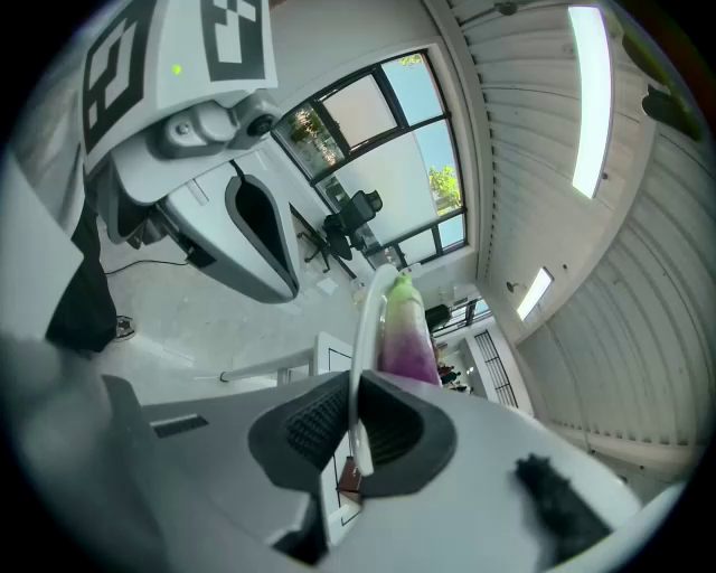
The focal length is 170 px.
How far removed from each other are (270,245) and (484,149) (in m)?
2.790

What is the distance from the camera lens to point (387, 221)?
264.5cm

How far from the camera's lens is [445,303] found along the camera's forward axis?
3658 millimetres

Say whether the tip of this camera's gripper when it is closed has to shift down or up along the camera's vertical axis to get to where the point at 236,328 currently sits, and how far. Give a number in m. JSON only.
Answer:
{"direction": "down", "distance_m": 0.218}

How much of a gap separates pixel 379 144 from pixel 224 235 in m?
2.460

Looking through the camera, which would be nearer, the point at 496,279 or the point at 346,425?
the point at 346,425

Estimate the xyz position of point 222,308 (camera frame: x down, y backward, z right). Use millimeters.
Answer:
(140, -864, -852)

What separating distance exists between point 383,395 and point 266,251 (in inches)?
4.11

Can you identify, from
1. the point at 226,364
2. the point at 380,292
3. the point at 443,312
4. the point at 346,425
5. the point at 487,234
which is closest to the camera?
the point at 346,425

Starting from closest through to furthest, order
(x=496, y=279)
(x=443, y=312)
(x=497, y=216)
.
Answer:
(x=497, y=216), (x=496, y=279), (x=443, y=312)

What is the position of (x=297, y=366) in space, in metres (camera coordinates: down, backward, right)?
(0.276, -0.522, -0.215)

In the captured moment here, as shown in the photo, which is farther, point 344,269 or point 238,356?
point 344,269

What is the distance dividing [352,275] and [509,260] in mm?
2815

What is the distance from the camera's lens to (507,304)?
9.527 ft

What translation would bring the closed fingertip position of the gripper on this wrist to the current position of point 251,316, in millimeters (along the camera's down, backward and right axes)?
(160, -940, -753)

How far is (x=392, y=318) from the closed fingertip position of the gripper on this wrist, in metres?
0.049

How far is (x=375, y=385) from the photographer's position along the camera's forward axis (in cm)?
9.1

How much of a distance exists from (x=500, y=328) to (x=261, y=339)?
4193 millimetres

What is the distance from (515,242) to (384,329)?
3.089 metres

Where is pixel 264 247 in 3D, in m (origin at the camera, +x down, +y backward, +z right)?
(-0.022, -0.088, -0.055)

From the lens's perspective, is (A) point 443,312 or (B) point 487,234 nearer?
(B) point 487,234

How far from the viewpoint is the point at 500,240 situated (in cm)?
235.6

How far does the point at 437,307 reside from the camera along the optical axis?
3787 mm

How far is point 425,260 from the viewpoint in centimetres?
333.3

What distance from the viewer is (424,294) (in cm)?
324.7

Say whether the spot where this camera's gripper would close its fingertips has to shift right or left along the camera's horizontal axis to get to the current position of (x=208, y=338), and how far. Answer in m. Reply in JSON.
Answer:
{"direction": "left", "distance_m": 0.828}

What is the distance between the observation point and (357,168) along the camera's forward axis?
6.554 feet
